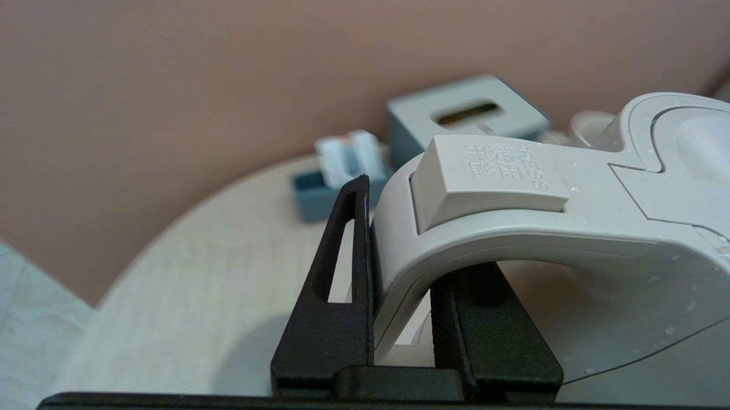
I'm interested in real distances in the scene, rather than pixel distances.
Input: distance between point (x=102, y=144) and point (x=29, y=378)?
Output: Just about 1.015m.
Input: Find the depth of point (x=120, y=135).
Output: 0.434m or so.
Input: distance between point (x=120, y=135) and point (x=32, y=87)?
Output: It comes to 0.085m.
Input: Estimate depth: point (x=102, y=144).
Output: Close to 0.437m.
